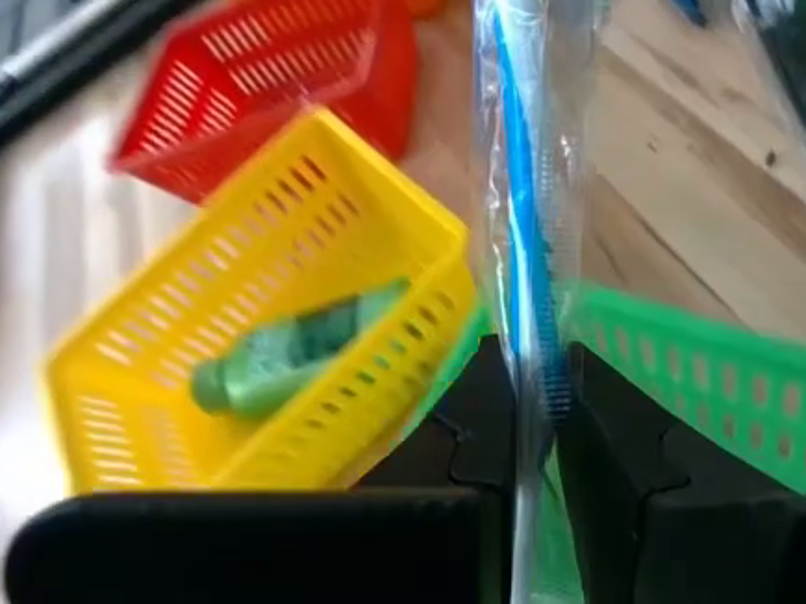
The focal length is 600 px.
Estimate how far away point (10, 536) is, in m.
0.296
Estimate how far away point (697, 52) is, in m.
0.269
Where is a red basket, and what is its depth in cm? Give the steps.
Pixel: (312, 45)
Edge pixels: (137, 107), (413, 45)
Size in pixels = sqrt((413 - 137)^2 + (107 - 45)^2) = 283 px
Real size ≈ 16.9 cm
Depth = focal length * real size / size in pixels = 600 * 16.9 / 283 = 35.8 cm
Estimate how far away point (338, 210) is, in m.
0.278
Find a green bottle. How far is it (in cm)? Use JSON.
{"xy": [245, 382], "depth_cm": 23.8}
